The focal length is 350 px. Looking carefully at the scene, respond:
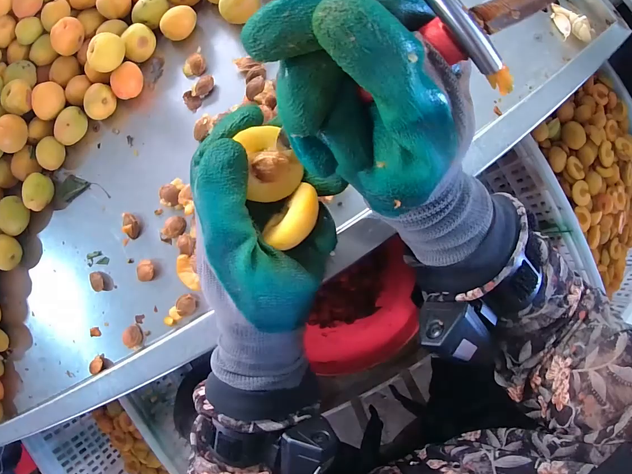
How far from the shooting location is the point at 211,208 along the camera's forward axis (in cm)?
17.4

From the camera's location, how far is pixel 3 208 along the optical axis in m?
0.276

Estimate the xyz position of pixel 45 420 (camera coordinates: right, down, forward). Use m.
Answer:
(-0.283, 0.211, 0.253)

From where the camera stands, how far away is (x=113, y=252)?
0.309m

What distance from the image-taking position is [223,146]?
17.9cm

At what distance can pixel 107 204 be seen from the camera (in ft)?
1.024

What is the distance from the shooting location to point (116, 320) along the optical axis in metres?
0.306

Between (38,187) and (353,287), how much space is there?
517mm

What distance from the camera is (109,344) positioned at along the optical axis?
0.304 metres

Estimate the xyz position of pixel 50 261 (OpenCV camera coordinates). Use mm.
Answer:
(-298, 35, 311)

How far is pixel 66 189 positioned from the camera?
0.314 metres

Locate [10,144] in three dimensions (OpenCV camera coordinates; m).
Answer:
(-0.335, -0.096, 0.263)

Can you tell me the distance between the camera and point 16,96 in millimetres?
252
